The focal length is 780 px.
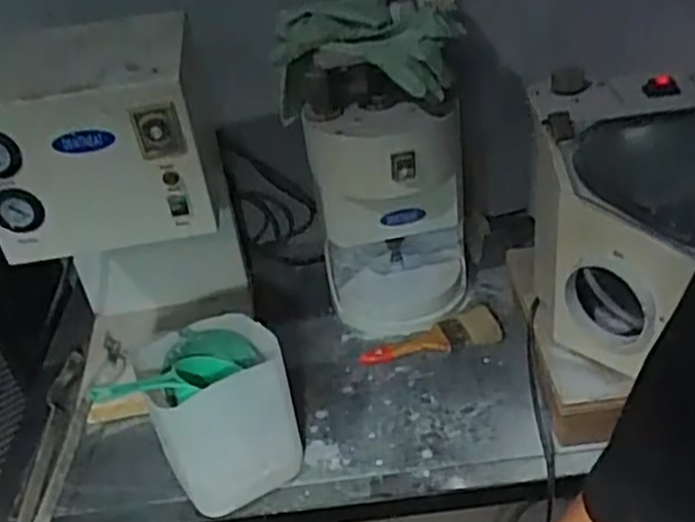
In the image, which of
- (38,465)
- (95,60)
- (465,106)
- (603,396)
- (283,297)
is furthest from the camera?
(283,297)

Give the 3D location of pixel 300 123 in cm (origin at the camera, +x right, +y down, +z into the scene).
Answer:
(-6.2, -18.2, 106.7)

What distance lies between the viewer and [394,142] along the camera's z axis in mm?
963

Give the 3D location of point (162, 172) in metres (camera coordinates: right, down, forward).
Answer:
(-0.198, -0.093, 0.856)

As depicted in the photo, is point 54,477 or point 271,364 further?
point 54,477

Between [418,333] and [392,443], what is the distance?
0.205m

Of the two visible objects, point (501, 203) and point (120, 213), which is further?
point (501, 203)

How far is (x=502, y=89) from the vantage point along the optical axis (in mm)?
1167

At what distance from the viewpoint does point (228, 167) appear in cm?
120.0

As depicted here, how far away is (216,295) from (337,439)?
0.324 metres

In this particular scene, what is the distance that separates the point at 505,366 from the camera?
102.5cm

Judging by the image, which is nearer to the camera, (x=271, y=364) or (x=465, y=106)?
(x=271, y=364)

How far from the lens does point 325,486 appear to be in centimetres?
89.9

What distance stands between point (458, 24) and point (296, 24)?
0.215m

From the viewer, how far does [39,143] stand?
0.823 meters

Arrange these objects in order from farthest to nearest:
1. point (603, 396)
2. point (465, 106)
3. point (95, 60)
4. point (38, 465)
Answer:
point (465, 106), point (38, 465), point (603, 396), point (95, 60)

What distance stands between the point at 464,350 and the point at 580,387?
0.207 meters

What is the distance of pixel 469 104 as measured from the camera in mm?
1089

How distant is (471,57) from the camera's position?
40.43 inches

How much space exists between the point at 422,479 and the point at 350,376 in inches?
8.28

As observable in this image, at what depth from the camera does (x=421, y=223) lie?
108.1 cm

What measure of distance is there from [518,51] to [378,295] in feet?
1.309

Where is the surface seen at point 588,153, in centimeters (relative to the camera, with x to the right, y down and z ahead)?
(25.4, -11.3, 83.0)
